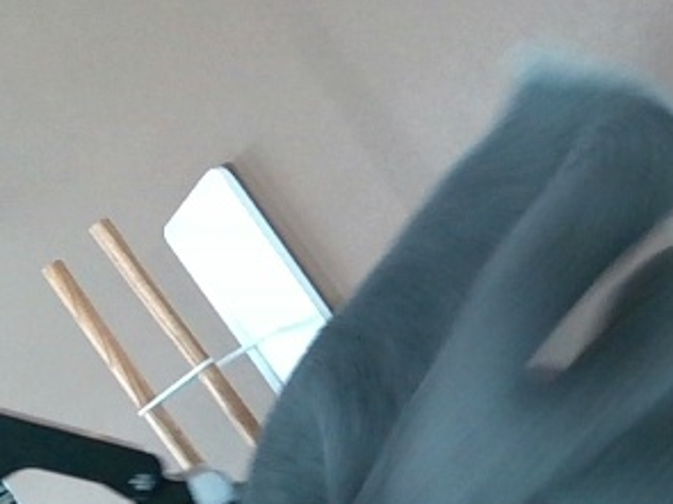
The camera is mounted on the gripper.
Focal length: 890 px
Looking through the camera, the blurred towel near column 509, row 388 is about 18 cm away.
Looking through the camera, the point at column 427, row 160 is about 54 cm away.
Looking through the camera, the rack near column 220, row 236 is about 69 cm away.
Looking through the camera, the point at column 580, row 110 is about 21 cm away.
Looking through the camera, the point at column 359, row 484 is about 20 cm away.
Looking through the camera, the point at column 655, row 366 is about 18 cm away.
